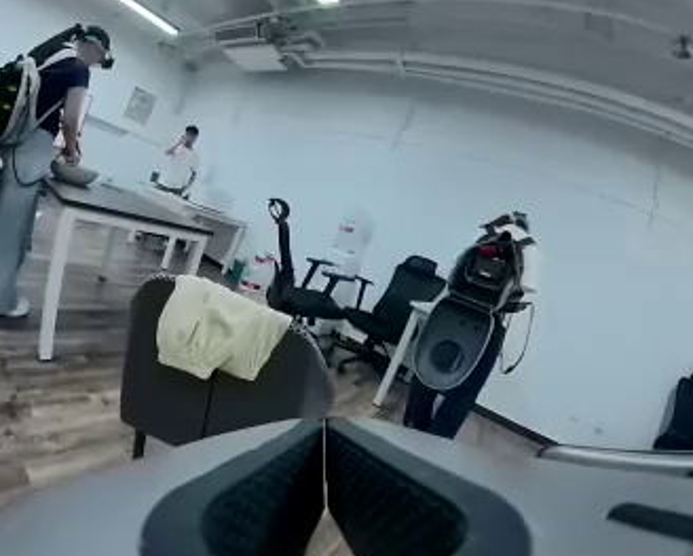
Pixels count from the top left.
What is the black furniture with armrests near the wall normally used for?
It is normally used for sitting at a desk or table.
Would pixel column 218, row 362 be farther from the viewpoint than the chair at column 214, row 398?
no
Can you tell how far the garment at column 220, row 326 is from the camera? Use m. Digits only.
0.43
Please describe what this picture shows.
The picture shows a room with white walls and a wood-look floor, where three people stand near tables, two of them wearing backpack-like equipment, with several chairs nearby and a pale yellow cloth draped over one of them.
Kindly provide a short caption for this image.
People working in a white-walled room
